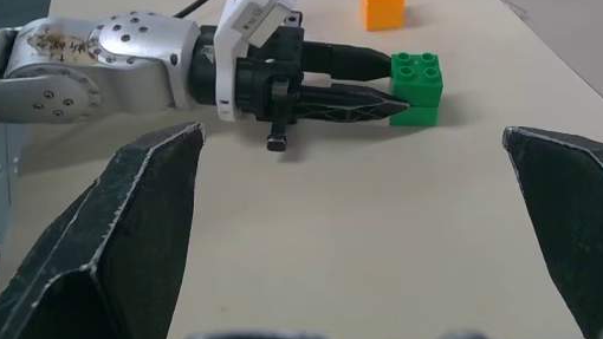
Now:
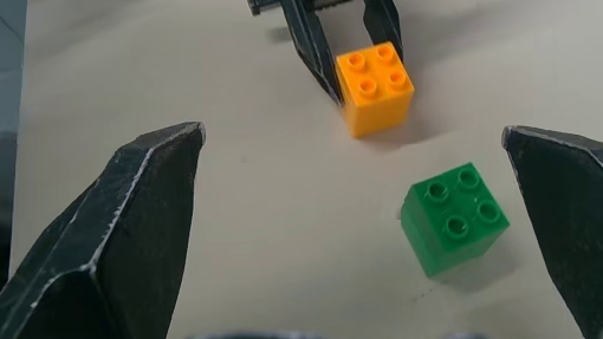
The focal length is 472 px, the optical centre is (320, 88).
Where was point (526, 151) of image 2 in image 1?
on the gripper
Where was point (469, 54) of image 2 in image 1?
[463, 181]
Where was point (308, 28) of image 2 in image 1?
moved
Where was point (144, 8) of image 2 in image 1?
hidden
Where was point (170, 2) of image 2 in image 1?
hidden
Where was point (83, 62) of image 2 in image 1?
hidden
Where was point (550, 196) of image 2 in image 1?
on the gripper
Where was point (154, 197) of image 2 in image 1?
on the gripper
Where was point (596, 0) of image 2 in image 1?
[593, 116]
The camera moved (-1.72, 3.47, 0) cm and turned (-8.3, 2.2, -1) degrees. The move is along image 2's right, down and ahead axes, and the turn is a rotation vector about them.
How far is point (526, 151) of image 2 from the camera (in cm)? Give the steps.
Same point in image 1: it moves with the camera, so can't triangulate
Depth by eye ≈ 9.6 cm
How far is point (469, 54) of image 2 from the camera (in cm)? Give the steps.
Same point in image 1: (463, 181)
Lens distortion: small
Without the rotation = (463, 181) rotated by (8.3, -2.2, 1) degrees = (440, 113)
Shift in y = 113 - 54 = 59 px
Pixels from centre = 113 - 88 = 25 px
Depth = (focal length × move down - pixels from centre × move ahead) / shift = (472 × 3.47 - 25 × 0) / 59 = (1637.84 - 0) / 59 = 1637.84 / 59 = 27.8 cm
